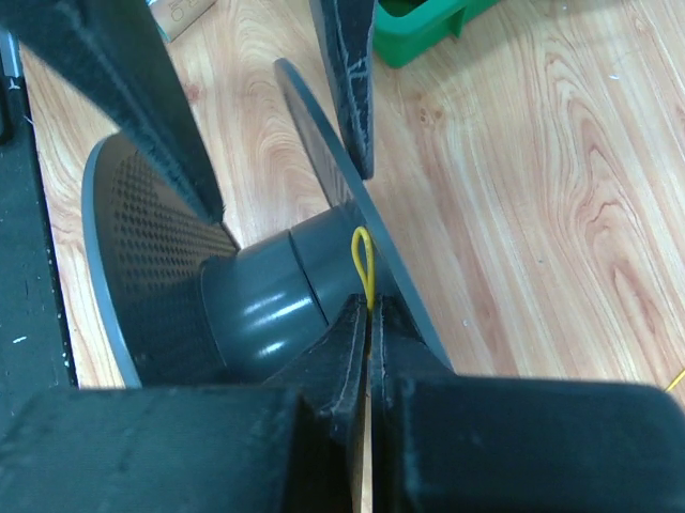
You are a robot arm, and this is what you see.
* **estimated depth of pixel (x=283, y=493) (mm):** 34
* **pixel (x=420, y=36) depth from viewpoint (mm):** 273
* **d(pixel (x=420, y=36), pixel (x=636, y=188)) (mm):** 178
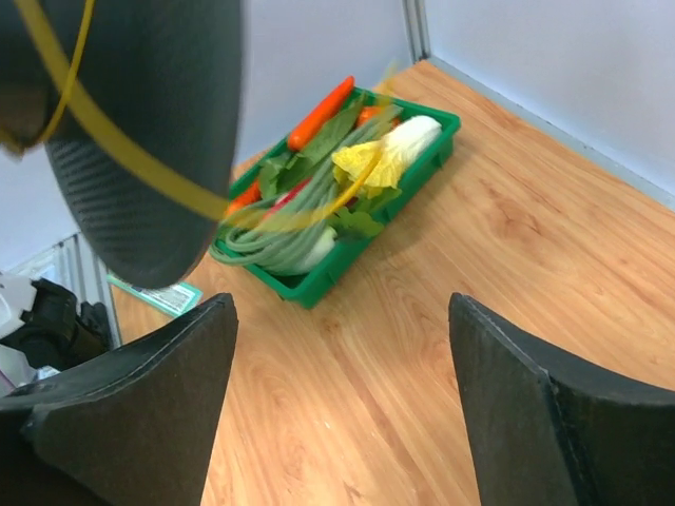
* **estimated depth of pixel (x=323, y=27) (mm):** 819
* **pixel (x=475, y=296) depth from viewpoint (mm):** 555
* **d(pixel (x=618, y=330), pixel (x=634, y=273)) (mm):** 79
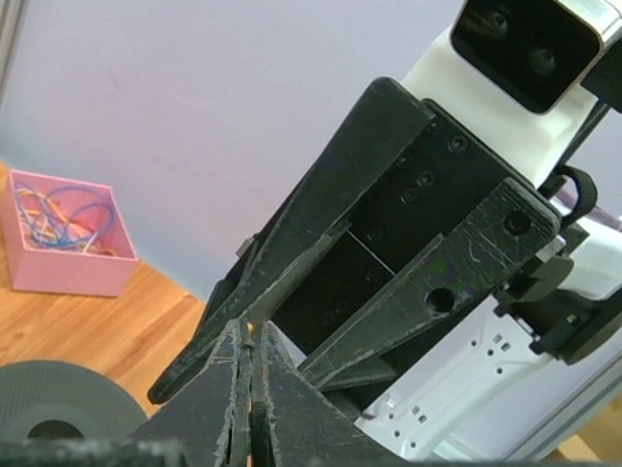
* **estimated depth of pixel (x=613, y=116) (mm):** 718
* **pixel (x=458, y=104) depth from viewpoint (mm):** 208
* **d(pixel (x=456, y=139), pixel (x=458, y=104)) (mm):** 18
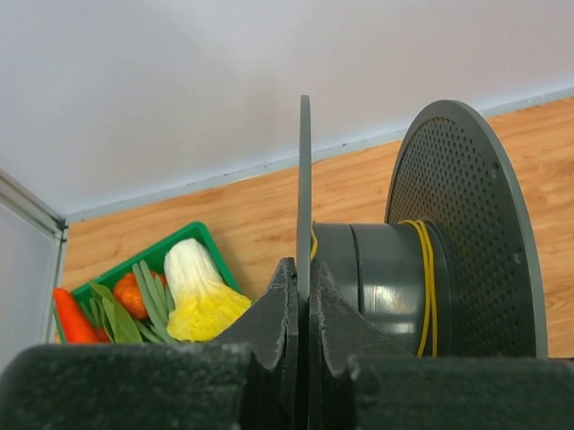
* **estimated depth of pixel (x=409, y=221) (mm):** 192
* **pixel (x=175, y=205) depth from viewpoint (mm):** 744
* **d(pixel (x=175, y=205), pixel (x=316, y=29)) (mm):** 385
